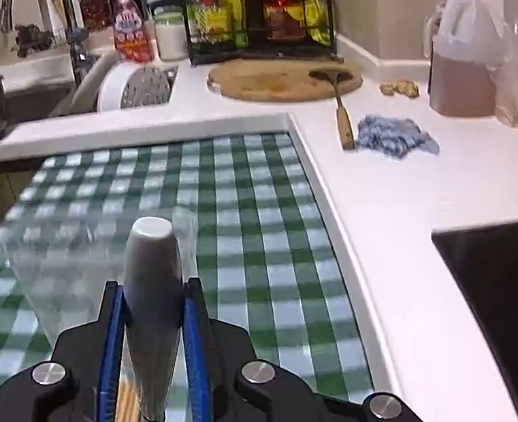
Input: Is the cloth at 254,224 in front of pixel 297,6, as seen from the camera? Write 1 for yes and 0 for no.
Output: 1
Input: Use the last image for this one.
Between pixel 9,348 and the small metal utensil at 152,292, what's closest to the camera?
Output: the small metal utensil at 152,292
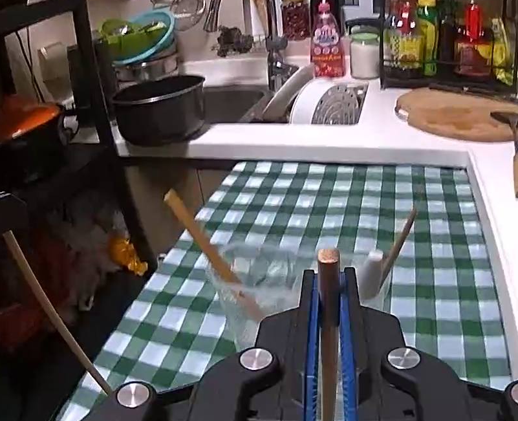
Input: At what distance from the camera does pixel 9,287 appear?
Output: about 0.766 m
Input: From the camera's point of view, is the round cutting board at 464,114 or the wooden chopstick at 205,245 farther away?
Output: the round cutting board
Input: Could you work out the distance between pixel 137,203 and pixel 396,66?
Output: about 0.804 m
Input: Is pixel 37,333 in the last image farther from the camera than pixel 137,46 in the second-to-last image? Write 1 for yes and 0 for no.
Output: 0
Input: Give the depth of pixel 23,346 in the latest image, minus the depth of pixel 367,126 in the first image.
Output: 0.106 m
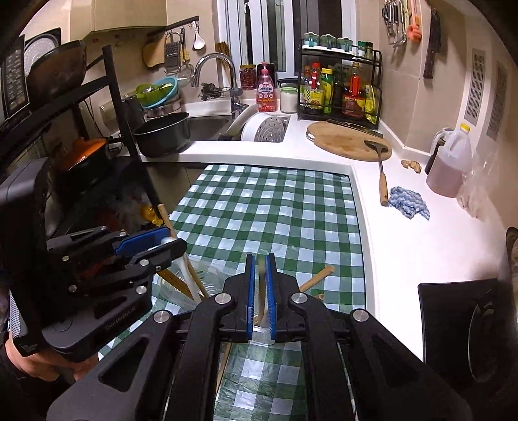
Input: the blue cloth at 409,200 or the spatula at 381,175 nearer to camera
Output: the blue cloth
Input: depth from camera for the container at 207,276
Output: about 0.370 m
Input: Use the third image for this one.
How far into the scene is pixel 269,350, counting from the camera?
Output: about 0.265 m
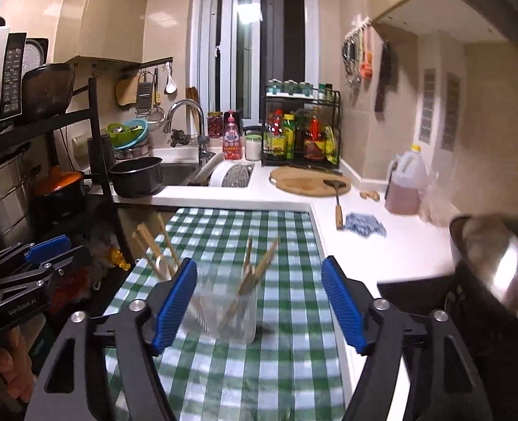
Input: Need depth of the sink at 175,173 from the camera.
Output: about 1.054 m
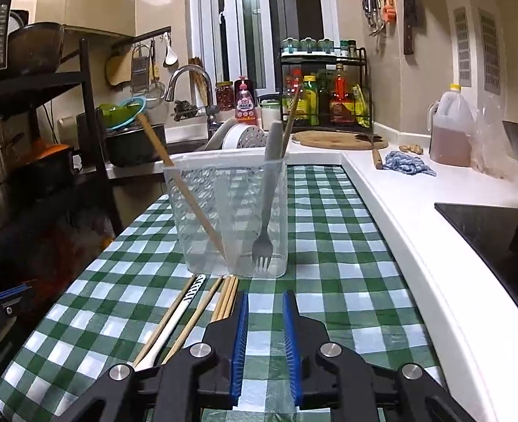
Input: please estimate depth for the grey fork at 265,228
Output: about 0.311 m
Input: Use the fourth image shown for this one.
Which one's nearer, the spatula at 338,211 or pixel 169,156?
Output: the spatula at 338,211
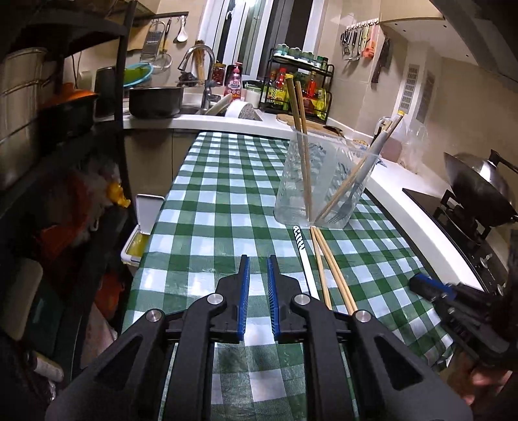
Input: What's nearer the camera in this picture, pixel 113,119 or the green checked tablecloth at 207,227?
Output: the green checked tablecloth at 207,227
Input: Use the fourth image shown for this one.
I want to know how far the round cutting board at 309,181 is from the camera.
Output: about 0.880 m
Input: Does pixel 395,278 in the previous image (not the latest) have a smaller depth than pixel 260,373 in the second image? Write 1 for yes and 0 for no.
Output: 0
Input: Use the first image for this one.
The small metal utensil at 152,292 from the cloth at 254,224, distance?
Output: about 0.447 m
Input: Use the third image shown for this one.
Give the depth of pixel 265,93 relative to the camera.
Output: about 0.892 m
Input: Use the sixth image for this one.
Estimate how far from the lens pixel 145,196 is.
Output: about 0.767 m
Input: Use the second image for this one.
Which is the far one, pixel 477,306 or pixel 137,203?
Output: pixel 137,203
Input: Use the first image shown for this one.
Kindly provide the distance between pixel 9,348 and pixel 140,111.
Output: about 0.554 m
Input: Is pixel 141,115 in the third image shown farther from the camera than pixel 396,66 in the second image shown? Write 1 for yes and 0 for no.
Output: 0
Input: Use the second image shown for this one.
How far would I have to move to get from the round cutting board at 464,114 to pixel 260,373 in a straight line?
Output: about 0.871 m
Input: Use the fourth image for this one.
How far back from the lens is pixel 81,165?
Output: about 0.914 m
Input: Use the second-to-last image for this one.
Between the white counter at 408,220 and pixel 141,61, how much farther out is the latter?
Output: about 0.859 m
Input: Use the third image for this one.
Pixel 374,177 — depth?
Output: about 0.500 m
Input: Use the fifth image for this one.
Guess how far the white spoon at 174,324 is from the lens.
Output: about 0.259 m
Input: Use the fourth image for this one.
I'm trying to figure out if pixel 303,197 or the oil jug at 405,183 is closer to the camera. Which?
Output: the oil jug at 405,183
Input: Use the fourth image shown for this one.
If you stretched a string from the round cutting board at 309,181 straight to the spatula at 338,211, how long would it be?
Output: about 0.263 m
